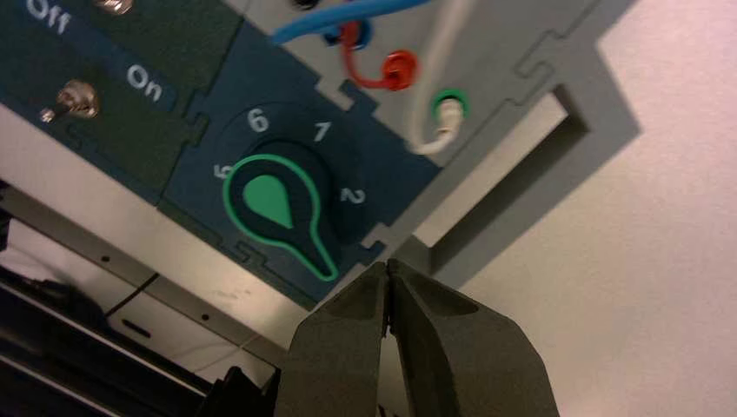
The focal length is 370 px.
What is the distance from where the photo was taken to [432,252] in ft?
0.648

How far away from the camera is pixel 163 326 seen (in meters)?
0.480

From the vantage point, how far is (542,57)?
12.9 centimetres

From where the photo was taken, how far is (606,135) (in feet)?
0.450

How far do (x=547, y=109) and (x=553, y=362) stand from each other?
0.700 ft

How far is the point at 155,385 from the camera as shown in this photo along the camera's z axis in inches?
14.39

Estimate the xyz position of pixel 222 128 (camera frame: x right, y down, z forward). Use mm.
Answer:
(-63, -37, 164)

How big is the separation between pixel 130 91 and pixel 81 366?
314 mm

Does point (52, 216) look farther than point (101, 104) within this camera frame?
Yes

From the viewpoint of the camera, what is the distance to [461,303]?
0.095 meters

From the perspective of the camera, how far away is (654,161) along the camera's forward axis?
0.219 metres

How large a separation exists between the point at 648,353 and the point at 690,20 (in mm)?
232

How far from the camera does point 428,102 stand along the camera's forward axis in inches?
5.64

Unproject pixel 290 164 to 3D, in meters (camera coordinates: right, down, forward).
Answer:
(-0.028, -0.018, 0.144)

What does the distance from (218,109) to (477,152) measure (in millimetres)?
111

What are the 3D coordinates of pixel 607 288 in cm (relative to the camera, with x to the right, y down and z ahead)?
(17.5, 5.6, 26.2)

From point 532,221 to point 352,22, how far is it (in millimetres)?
108

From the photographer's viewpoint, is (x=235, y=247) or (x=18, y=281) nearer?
(x=235, y=247)

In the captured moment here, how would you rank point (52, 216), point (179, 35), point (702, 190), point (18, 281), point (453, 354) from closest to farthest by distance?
point (453, 354), point (179, 35), point (702, 190), point (18, 281), point (52, 216)

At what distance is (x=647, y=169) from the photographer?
0.728 ft

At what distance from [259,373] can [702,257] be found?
47.4 centimetres

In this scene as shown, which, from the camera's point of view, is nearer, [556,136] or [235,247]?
[556,136]

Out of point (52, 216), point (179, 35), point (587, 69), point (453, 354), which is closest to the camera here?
point (453, 354)
